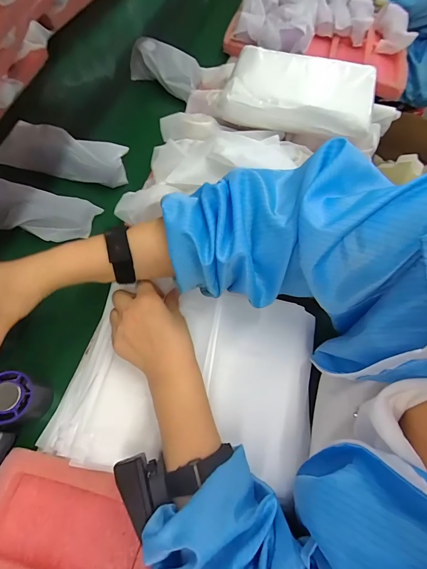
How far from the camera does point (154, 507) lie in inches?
10.37

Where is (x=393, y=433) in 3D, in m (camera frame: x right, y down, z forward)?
(0.130, 0.108, 0.225)

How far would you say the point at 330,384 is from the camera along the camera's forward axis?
327mm

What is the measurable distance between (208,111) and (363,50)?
577 mm

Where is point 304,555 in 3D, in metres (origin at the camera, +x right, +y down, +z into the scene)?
(0.067, 0.200, 0.229)

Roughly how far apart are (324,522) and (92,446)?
0.749ft

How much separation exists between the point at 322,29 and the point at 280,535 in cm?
101.7

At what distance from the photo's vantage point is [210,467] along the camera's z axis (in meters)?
0.282

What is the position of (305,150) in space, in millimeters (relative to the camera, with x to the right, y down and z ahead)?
(154, -222, 517)

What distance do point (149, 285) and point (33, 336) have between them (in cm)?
28.0

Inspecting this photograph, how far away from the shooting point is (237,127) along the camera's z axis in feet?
1.762

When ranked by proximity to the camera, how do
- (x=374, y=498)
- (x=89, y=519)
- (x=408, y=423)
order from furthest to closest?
1. (x=89, y=519)
2. (x=408, y=423)
3. (x=374, y=498)

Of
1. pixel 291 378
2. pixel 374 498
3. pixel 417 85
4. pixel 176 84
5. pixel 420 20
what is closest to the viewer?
pixel 374 498

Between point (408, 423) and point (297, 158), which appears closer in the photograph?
point (408, 423)

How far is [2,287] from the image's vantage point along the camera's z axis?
308 millimetres

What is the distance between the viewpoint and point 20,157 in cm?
50.3

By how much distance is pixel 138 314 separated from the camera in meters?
0.330

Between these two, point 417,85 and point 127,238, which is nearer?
point 127,238

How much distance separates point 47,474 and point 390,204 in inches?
16.09

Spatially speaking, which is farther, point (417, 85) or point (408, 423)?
point (417, 85)

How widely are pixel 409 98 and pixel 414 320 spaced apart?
1.316 meters

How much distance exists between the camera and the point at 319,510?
223mm

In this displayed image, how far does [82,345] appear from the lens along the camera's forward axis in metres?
0.547
